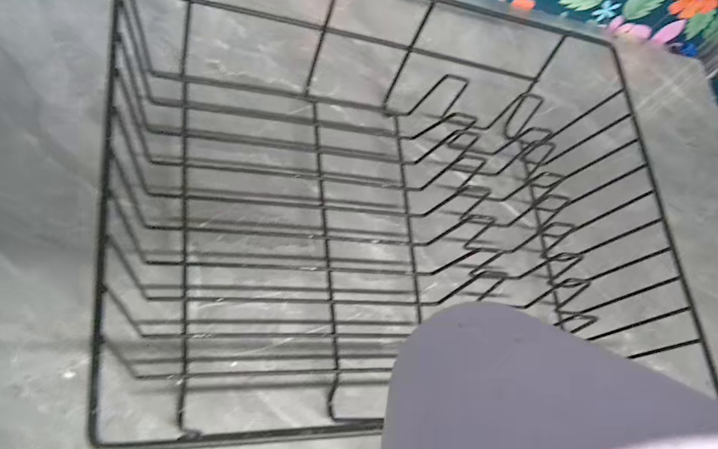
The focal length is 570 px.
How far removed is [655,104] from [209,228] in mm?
615

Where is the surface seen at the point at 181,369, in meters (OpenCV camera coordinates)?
(-0.126, 0.098, 0.403)

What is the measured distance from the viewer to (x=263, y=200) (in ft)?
1.576

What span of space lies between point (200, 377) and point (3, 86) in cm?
25.3

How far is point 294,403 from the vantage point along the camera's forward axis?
42.2cm

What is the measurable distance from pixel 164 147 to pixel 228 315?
140 millimetres

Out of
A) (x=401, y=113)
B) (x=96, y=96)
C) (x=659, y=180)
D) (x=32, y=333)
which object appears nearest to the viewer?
(x=32, y=333)

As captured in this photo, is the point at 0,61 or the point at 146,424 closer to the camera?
the point at 146,424

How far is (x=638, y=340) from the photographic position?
57.8cm

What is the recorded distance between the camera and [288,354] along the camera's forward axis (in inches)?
17.12

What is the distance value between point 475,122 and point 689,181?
319 millimetres

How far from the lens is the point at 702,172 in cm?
74.0

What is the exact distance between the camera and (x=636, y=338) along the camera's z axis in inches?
22.72

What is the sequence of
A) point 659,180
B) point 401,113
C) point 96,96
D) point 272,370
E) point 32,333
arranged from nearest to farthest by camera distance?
1. point 32,333
2. point 272,370
3. point 96,96
4. point 401,113
5. point 659,180

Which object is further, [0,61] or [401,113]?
[401,113]

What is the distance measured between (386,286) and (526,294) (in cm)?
15.1

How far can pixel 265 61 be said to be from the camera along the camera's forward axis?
542 millimetres

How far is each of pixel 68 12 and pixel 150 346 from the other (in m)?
0.273

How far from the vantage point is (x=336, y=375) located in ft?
1.443

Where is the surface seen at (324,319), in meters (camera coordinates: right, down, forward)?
(-0.028, 0.074, 0.458)

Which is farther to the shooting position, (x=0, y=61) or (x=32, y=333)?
(x=0, y=61)

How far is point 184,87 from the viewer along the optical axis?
0.494 metres

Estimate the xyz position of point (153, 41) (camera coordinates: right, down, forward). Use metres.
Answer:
(-0.176, -0.145, 0.506)
